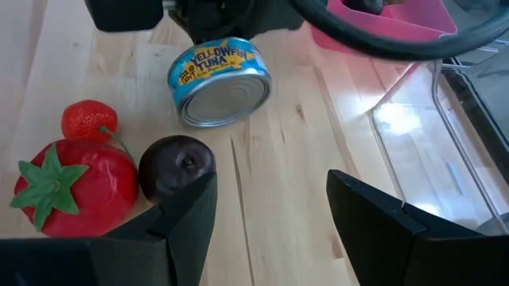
Question: What's the along-axis gap between the gripper tips and the red tomato? Roughly is fine. Tell me briefly.
Answer: 30 mm forward.

Question: The red tomato relative to the end effector axis, up/down, as seen from the wrist camera? Roughly is fine. Tell me briefly.
Answer: Estimate: 21 mm down.

Question: what's the forward distance to the dark plum from the fingertips along the approach axis
Roughly is fine. Tell me briefly.
Answer: Still 65 mm.

Question: Along the line the hand is pointing, how far ahead of the fingertips does the small strawberry lie? Roughly is fine. Tell me briefly.
Answer: Estimated 91 mm.

Question: what's the side-to-side gap from the fingers to the red tomato
Roughly is fine. Tell me briefly.
Answer: Something like 112 mm to the left.

Question: Where does the small strawberry sit laterally compared with the fingertips? Roughly is fine. Tell me briefly.
Answer: 135 mm to the left.

